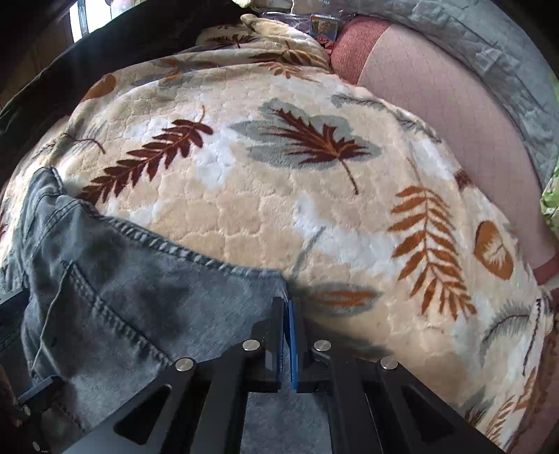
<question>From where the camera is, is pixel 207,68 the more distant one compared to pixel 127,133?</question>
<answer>Yes</answer>
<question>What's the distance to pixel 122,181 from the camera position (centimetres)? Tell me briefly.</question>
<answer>15.5 centimetres, roughly.</answer>
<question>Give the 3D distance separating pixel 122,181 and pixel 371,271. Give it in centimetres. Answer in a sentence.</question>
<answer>I'd say 23.8 centimetres.</answer>
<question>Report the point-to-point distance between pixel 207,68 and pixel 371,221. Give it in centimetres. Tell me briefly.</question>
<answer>About 31.1 centimetres.</answer>
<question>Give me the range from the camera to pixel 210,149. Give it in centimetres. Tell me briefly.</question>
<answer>Close to 18.0 centimetres.</answer>
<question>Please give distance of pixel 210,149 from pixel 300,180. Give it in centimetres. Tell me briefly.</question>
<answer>Just about 9.1 centimetres.</answer>
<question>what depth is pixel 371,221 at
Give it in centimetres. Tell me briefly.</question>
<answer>Depth: 18.1 centimetres.</answer>
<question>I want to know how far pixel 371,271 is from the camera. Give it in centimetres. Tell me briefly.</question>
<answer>16.3 centimetres or so.</answer>
